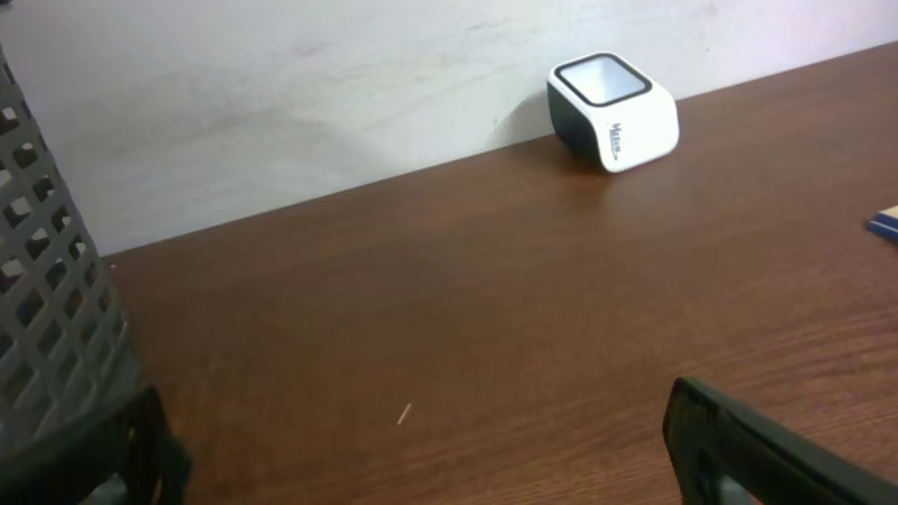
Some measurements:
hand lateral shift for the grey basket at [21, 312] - 23 cm left
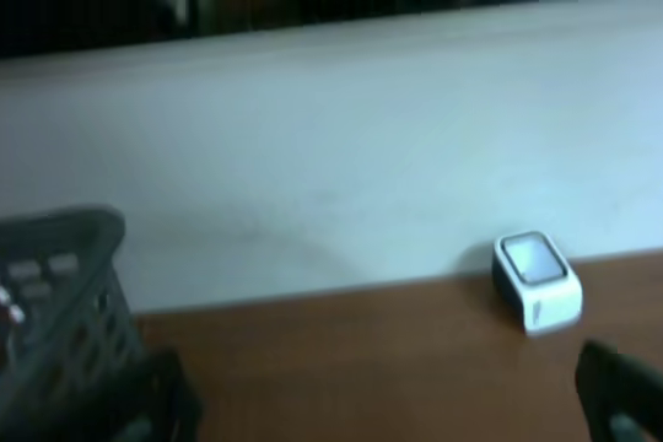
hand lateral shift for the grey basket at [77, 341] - 21 cm left
